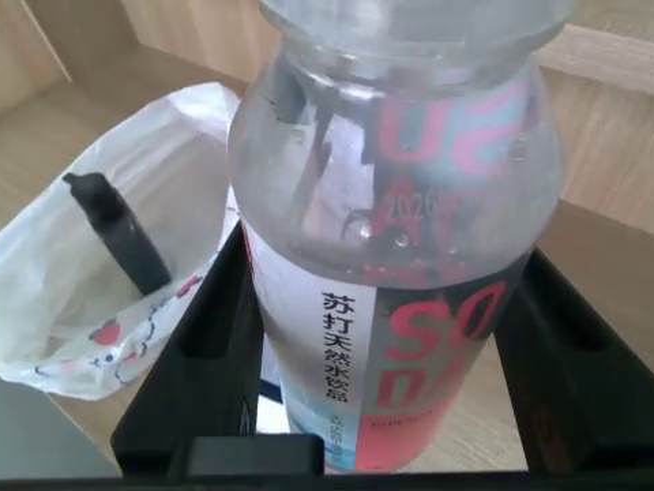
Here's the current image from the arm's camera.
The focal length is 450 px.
**how far away is the bottle located at (402, 259) from the spot at (158, 71)**
About 856 millimeters.

**how far away is the spot at (458, 224) from the spot at (334, 293)**
About 23 millimeters.

**how far away is the spot at (574, 217) from the spot at (181, 386)**
About 533 millimeters.

